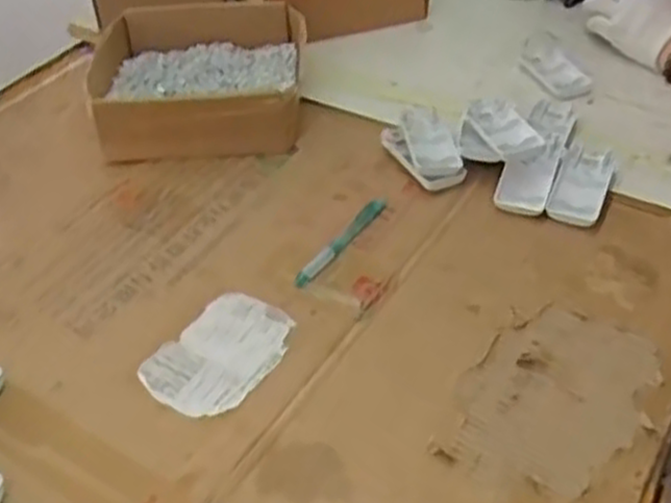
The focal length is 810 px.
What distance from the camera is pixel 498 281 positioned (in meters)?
0.663

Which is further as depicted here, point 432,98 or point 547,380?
point 432,98

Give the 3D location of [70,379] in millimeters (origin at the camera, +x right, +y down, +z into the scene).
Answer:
(-193, 93, 595)

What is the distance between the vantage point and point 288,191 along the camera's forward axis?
746 mm

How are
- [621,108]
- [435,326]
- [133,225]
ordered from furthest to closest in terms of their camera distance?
1. [621,108]
2. [133,225]
3. [435,326]

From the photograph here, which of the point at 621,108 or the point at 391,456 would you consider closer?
the point at 391,456

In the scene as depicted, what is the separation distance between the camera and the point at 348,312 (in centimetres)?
63.7

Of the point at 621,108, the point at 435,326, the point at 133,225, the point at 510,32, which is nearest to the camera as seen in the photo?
the point at 435,326

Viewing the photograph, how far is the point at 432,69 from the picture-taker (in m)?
0.886

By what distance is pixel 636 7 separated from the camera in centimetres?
84.5

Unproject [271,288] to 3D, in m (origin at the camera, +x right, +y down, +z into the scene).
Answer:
(-0.052, 0.030, 0.659)

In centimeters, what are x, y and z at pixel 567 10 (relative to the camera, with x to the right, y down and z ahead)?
(27.1, -28.1, 94.8)

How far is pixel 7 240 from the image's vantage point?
718 mm

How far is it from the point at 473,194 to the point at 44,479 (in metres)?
0.419

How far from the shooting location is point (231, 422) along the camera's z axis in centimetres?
56.6

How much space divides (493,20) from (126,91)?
0.431 metres

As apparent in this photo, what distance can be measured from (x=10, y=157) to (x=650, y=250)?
607 mm

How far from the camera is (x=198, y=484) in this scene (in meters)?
0.531

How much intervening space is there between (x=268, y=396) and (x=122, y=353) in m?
0.120

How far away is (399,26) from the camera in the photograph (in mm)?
946

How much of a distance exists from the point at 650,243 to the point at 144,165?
467mm

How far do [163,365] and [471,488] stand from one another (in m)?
0.239

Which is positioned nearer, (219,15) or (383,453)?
(383,453)
